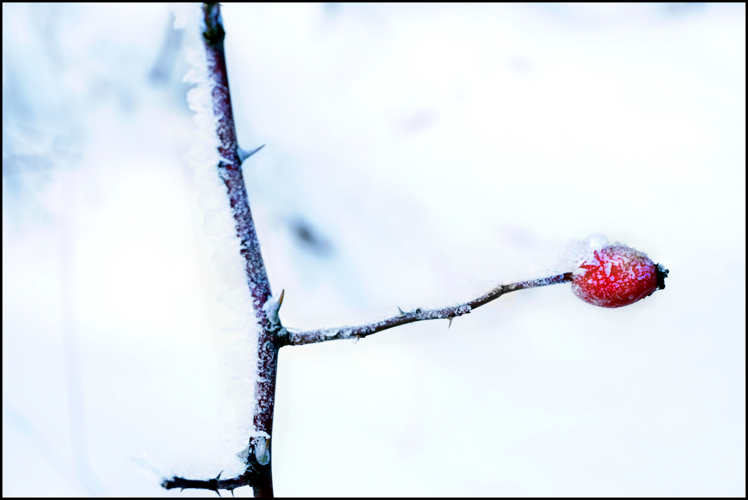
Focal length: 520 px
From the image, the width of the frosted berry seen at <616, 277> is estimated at 1.2 cm.
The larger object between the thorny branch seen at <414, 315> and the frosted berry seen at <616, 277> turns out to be the thorny branch.
